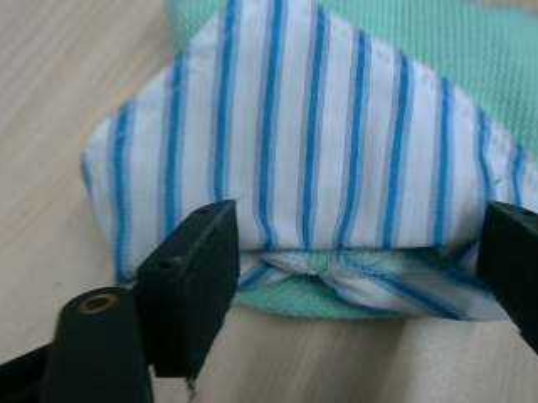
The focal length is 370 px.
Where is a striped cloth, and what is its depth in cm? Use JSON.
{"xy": [291, 121], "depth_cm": 9.4}
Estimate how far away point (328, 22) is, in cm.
9.4
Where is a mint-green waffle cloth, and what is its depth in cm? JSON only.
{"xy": [500, 49], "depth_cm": 13.0}
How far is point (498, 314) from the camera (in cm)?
10.0
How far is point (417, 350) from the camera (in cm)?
12.5
